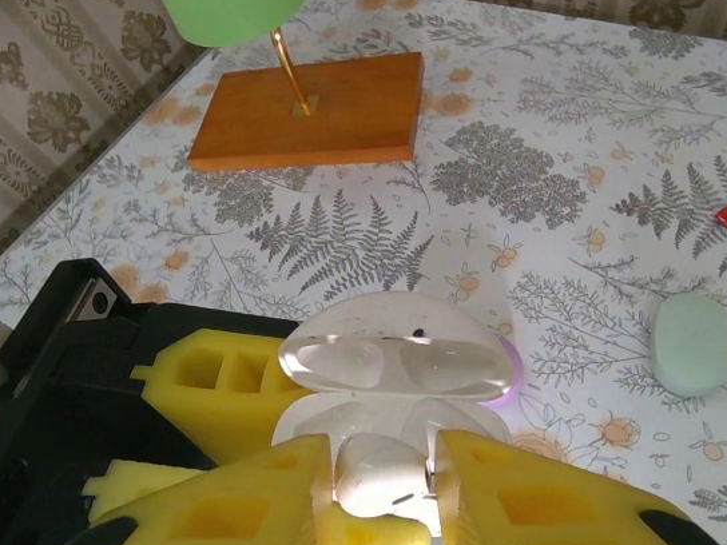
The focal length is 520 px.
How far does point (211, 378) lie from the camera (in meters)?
0.125

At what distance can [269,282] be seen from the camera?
416mm

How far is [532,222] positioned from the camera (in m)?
0.383

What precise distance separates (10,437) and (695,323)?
321 millimetres

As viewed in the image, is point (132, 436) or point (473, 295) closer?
point (132, 436)

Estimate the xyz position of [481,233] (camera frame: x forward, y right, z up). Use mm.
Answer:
(389, 89, 30)

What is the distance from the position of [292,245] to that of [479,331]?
0.342m

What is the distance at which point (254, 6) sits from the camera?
272mm

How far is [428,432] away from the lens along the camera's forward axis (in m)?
0.097

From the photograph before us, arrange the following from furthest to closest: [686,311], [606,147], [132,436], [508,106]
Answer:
1. [508,106]
2. [606,147]
3. [686,311]
4. [132,436]

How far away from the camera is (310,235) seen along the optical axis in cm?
42.9

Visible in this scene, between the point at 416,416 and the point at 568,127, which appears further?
the point at 568,127

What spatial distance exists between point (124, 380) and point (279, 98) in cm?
43.4

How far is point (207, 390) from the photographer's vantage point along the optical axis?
0.117 m

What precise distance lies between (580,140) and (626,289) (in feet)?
0.444

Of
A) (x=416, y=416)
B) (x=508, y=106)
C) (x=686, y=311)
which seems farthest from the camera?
(x=508, y=106)

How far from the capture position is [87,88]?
0.594m

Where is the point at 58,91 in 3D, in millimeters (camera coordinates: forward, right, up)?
(570, -334, 198)

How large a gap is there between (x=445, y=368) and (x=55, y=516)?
7.8cm

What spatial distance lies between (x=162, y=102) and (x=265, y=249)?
264mm

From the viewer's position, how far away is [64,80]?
0.571 meters

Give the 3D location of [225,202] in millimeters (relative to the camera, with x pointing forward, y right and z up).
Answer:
(474, -125, 64)
